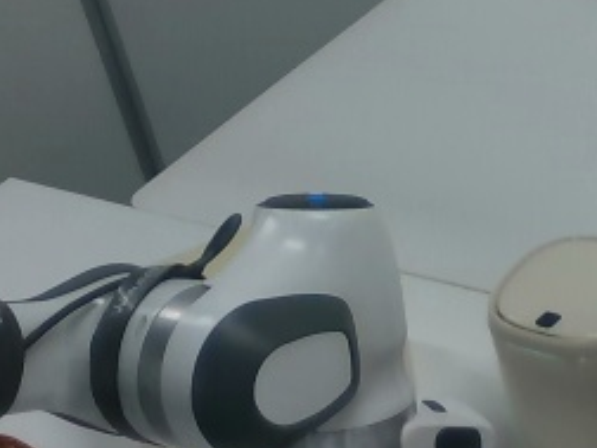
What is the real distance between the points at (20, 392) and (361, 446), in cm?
19.5
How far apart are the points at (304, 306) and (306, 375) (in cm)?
3.7
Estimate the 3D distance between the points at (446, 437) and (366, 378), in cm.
7.2
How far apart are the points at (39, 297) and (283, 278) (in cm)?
14.7
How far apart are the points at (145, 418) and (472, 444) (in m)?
0.208
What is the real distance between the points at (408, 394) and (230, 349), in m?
0.150
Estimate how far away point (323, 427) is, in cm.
83.2
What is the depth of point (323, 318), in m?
0.777
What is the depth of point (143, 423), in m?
0.782
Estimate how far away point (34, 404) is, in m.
0.801
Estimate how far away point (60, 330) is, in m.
0.805
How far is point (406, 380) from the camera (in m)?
0.855
